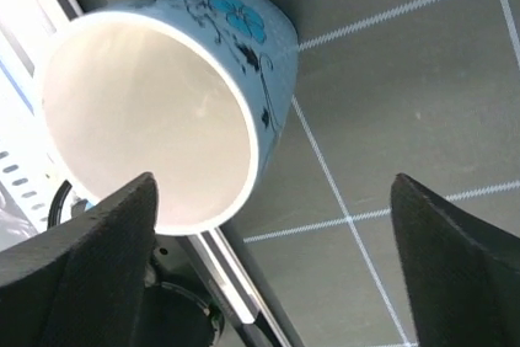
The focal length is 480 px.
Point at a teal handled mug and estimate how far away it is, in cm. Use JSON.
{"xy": [169, 84], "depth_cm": 22.1}
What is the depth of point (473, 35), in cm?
21.7
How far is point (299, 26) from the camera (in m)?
0.24
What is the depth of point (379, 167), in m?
0.26
